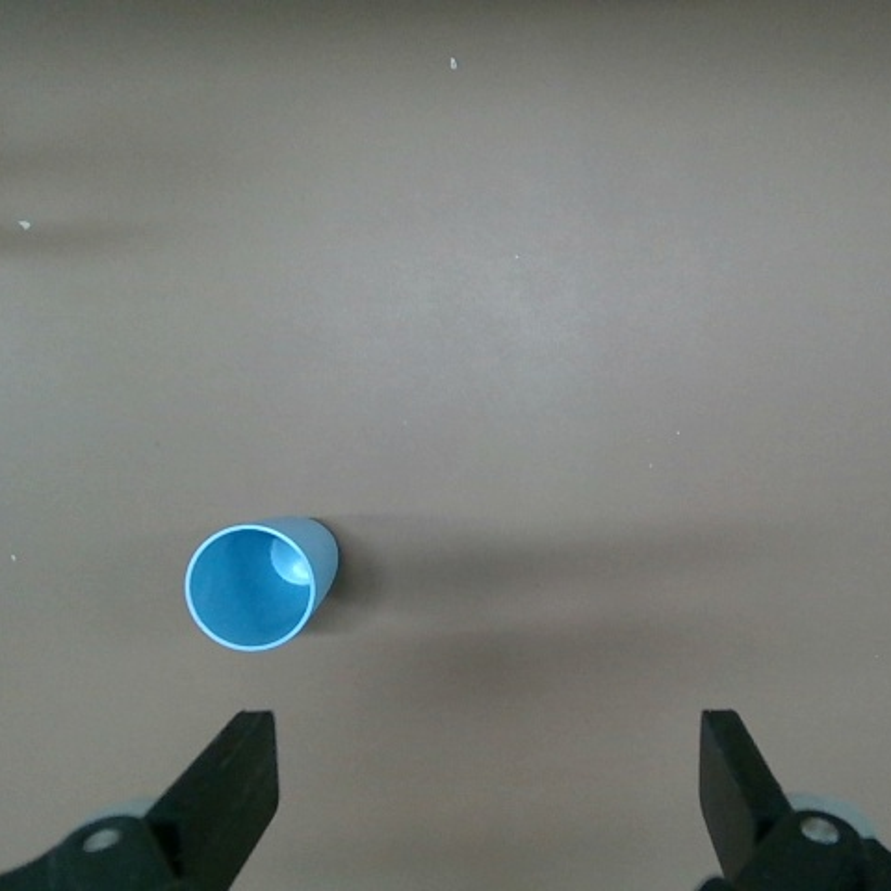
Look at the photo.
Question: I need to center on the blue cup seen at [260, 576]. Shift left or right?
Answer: Left.

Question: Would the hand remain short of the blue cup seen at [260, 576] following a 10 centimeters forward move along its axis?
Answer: Yep.

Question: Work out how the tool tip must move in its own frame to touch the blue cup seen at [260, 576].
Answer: Left by 18.7 centimeters, down by 5.6 centimeters, forward by 34.3 centimeters.

